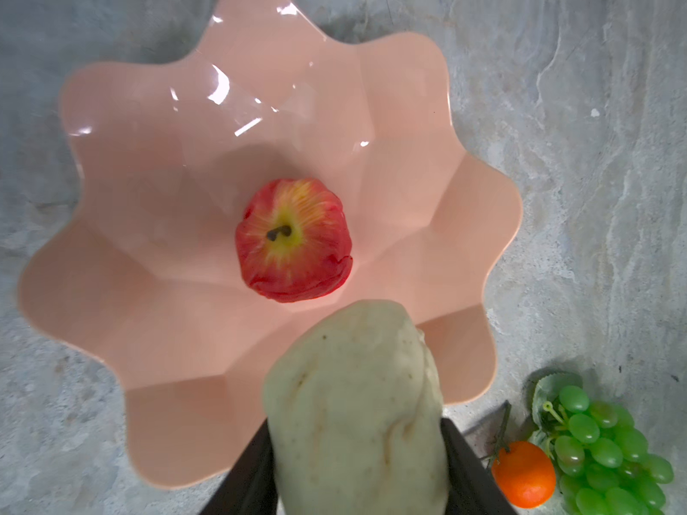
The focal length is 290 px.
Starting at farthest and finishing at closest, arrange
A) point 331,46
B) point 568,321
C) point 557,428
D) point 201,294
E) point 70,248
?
1. point 568,321
2. point 557,428
3. point 201,294
4. point 331,46
5. point 70,248

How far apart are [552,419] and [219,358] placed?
25.3cm

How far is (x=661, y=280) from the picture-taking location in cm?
25.1

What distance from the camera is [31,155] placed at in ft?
0.658

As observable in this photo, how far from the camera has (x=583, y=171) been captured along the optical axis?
246 millimetres

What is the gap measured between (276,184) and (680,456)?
0.411m

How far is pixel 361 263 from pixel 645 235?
0.263 m

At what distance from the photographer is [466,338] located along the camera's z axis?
17.5 cm

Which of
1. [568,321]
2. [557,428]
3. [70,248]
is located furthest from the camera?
[568,321]

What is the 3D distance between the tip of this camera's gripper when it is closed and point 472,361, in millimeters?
106

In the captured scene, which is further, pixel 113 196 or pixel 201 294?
pixel 201 294

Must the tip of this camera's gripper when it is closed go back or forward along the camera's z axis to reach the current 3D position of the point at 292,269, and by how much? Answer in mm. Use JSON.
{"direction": "forward", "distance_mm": 56}

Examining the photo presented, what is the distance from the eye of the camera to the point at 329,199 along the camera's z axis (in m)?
0.155

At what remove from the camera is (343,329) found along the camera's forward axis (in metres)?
0.088

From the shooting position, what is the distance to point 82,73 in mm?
141

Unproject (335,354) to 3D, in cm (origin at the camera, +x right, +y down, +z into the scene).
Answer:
(-0.2, 2.6, 8.2)

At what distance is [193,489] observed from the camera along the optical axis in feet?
0.672

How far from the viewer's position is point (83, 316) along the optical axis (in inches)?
5.83

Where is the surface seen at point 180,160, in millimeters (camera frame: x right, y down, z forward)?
(-98, -55, 180)

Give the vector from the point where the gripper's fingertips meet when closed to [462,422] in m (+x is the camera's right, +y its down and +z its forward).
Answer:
(0.093, 0.072, 0.134)

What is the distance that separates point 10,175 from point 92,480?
19.7 centimetres

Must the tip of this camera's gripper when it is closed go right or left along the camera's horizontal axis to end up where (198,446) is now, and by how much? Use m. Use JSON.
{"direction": "left", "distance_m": 0.079}

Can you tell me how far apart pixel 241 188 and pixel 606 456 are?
0.310 m

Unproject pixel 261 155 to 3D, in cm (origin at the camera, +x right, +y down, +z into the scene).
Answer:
(-5.5, -6.4, 20.0)

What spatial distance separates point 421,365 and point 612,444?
0.225 m

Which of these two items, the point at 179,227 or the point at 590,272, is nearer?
the point at 179,227

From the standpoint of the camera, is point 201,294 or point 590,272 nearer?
point 201,294
